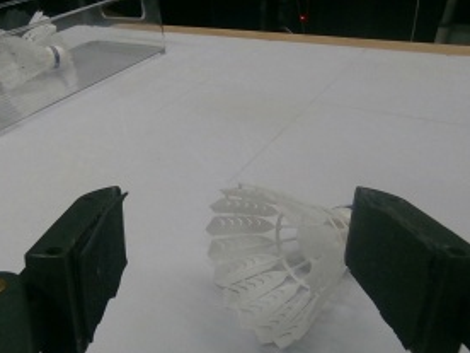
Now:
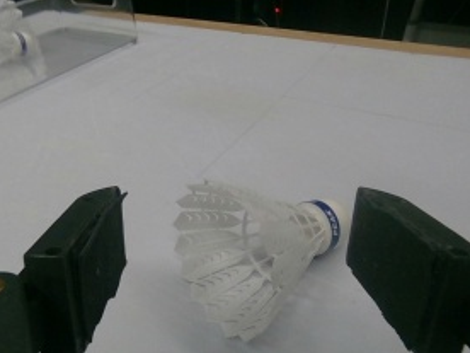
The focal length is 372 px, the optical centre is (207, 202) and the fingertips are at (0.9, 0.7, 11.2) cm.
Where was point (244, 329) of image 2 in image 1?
[279, 336]
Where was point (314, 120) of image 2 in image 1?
[344, 124]
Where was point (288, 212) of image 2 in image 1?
[324, 216]
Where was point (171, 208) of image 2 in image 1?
[204, 213]
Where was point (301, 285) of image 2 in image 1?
[337, 292]
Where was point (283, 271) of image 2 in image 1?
[320, 277]
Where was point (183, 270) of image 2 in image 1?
[215, 275]
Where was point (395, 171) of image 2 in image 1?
[427, 174]
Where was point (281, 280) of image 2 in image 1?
[319, 286]
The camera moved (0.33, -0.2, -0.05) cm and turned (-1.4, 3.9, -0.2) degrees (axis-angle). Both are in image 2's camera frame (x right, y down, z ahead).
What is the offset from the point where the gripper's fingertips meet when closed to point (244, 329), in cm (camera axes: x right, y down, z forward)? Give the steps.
In image 1: (279, 336)
Lens distortion: small
Corrected for the turn = (279, 336) rotated by (1.4, -3.9, 0.2) degrees = (252, 325)
Shift in x = 252 − 244 = 8 px, too small to triangulate
Depth ≈ 15.0 cm
Right of the camera = (x − centre x) × depth / focal length = (244 − 207) × 15.0 / 372 = 1.5 cm
Down from the camera = (y − centre y) × depth / focal length = (329 − 202) × 15.0 / 372 = 5.1 cm
From the fingertips = (right, down, depth) − fingertips = (1.5, 5.1, 15.0) − (0.9, 0.7, 11.2) = (0.6, 4.4, 3.8) cm
Between the fingers? no
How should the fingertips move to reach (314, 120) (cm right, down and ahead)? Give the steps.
In image 1: (344, 124)
Lens distortion: small
Corrected for the turn = (344, 124) rotated by (1.4, -3.9, 0.2) degrees = (317, 117)
Shift in x = 317 − 314 = 3 px, too small to triangulate
Depth ≈ 28.8 cm
Right of the camera = (x − centre x) × depth / focal length = (314 − 207) × 28.8 / 372 = 8.3 cm
Down from the camera = (y − centre y) × depth / focal length = (120 − 202) × 28.8 / 372 = -6.3 cm
From the fingertips = (right, down, depth) − fingertips = (8.3, -6.3, 28.8) − (0.9, 0.7, 11.2) = (7.4, -7.0, 17.6) cm
Between the fingers? no
